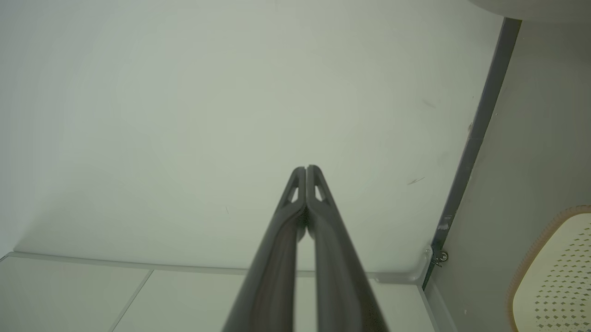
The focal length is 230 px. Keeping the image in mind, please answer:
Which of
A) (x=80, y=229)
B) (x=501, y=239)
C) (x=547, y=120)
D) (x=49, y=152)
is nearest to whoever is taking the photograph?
(x=547, y=120)

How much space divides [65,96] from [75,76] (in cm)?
8.7

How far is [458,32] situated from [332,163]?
490 mm

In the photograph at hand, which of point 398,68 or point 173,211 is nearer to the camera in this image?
point 398,68

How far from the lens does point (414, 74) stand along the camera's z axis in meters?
0.63

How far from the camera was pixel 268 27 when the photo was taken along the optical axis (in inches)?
23.06

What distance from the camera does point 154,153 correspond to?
0.79 m

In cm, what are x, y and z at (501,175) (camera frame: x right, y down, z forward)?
(60.1, -2.0, 64.9)

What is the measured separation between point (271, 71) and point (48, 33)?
0.64 metres

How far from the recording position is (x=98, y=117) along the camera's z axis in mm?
725

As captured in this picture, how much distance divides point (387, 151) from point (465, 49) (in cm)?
33.7

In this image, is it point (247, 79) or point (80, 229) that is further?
point (80, 229)

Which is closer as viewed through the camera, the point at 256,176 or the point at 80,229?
the point at 256,176

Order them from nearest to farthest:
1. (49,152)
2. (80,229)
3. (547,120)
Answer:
(547,120)
(49,152)
(80,229)

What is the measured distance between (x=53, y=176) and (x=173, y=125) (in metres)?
0.59

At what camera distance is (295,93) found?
67.3cm

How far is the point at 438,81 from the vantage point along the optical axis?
0.64 metres

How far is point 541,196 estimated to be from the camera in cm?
52.9

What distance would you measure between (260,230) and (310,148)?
1.378ft

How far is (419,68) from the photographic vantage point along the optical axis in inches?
24.60

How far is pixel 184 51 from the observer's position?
0.62m

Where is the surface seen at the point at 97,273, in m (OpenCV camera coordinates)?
(-0.924, 0.424, 1.027)

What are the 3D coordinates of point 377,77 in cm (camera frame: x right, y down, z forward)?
(23.1, -29.8, 64.1)
